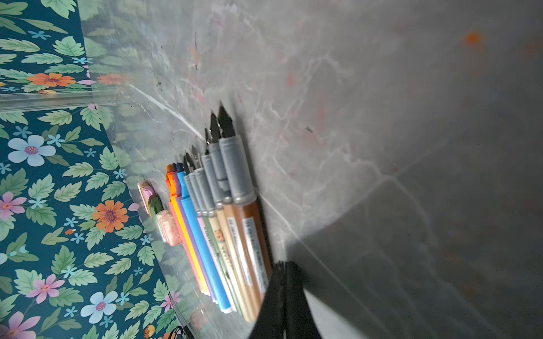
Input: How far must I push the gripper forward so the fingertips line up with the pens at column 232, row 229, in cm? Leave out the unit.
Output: 1.8
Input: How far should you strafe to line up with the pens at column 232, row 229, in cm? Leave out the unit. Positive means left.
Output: +2.7
